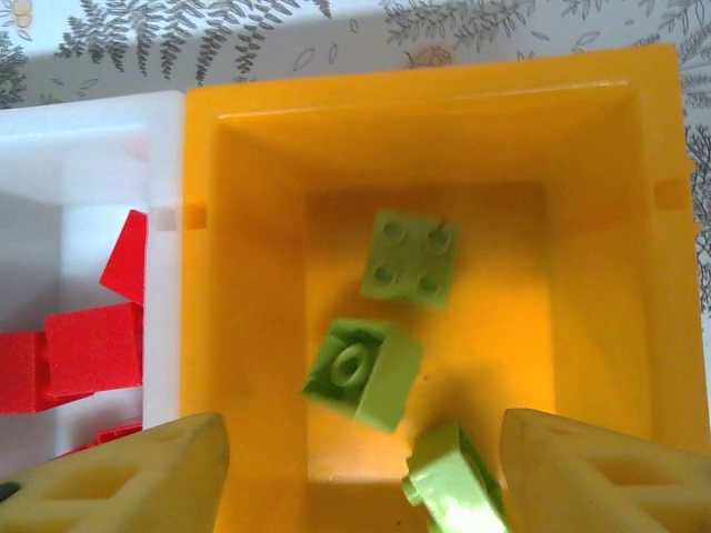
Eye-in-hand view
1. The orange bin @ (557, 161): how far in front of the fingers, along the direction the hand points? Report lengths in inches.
2.9 inches
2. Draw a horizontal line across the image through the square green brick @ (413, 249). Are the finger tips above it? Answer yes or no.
no
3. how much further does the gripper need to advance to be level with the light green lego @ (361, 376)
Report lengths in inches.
1.3 inches
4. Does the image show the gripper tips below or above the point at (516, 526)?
above
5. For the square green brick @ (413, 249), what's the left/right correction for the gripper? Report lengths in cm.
1.9 centimetres to the right
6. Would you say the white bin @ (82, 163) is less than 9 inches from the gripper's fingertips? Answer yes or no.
yes
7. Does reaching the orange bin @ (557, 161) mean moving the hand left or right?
right
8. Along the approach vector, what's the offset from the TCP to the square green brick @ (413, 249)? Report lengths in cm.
7.6 centimetres
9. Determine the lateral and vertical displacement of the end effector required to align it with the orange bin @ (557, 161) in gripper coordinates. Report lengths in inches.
2.5 inches to the right; 1.7 inches up
